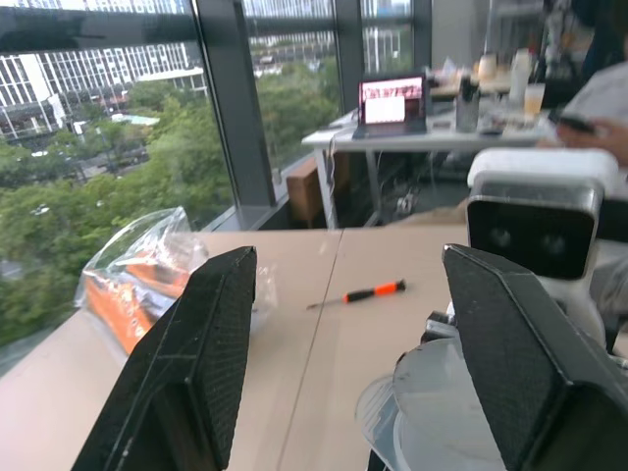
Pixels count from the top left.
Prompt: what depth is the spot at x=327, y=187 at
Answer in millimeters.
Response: ~1510 millimeters.

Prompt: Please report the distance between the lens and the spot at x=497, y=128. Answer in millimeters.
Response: ~1285 millimeters.

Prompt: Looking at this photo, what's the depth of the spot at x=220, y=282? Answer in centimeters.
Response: ~7.7 centimeters.

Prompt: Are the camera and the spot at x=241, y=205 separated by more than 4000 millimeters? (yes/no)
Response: No.

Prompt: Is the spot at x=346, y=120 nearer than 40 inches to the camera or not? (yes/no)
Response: No.

